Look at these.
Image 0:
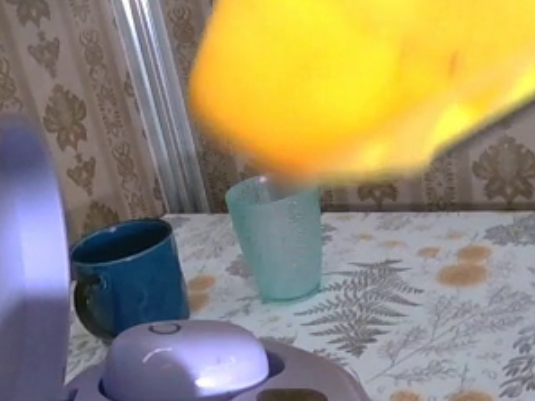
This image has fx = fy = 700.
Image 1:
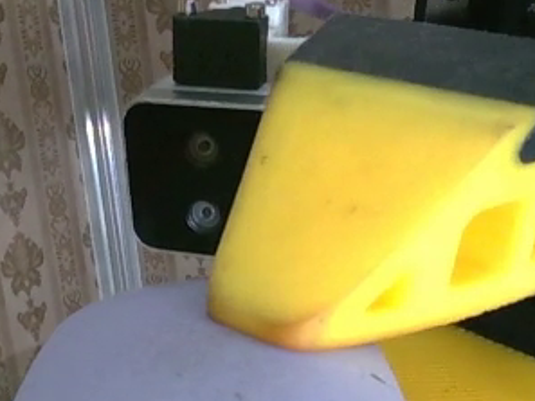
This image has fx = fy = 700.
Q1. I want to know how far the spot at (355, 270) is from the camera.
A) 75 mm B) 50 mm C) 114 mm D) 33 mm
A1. A

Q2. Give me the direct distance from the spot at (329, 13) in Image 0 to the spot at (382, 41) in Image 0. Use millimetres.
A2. 6 mm

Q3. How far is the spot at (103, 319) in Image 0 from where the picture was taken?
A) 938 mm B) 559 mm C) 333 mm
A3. B

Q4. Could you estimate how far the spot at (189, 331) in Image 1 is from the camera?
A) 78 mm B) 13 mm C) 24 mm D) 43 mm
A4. A

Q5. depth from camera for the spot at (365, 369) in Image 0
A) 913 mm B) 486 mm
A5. B

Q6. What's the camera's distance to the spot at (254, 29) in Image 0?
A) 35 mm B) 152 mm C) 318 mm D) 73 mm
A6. D

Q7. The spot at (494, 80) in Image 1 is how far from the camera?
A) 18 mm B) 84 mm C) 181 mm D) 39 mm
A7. B

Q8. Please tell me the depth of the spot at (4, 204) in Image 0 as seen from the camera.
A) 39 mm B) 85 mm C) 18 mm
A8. B

